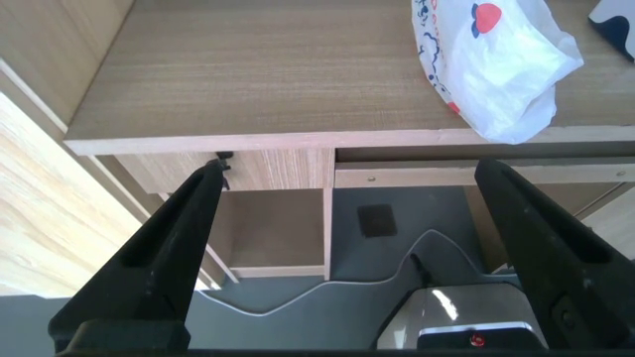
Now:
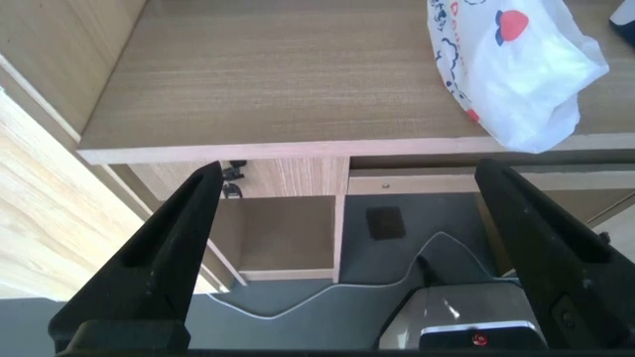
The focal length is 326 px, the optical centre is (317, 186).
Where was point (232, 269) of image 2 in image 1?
[224, 266]
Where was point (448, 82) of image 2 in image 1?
[431, 76]
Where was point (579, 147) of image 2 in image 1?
[558, 139]
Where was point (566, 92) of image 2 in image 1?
[540, 84]
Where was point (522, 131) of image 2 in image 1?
[499, 122]
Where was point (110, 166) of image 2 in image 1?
[97, 157]
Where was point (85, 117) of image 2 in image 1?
[73, 109]
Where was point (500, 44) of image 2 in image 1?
[476, 36]
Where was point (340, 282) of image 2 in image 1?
[332, 279]
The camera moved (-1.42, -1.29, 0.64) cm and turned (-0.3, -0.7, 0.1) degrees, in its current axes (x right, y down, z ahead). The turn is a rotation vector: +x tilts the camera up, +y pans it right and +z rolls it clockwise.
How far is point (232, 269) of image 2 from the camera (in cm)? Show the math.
Match in image 1: (224, 266)
Lens distortion: small
With the camera's turn undone = (224, 266) rotated by (0.3, 0.7, -0.1) degrees = (229, 264)
Parallax in y = 264 - 269 = -5 px, too small to triangulate
Depth ≈ 86.0 cm
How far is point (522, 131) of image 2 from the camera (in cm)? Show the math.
Match in image 1: (499, 122)
Lens distortion: small
With the camera's turn undone = (499, 122) rotated by (0.3, 0.7, -0.1) degrees = (504, 119)
Parallax in x = 504 - 522 = -18 px
Pixels from centre = 504 - 317 = 187 px
Depth = (focal length · move right - pixels from centre · move ahead) / parallax = (326 · (-1.42) - 187 · 0.64) / (-18) = (-462.92 - 119.68) / (-18) = -582.6 / (-18) = 32.4 cm
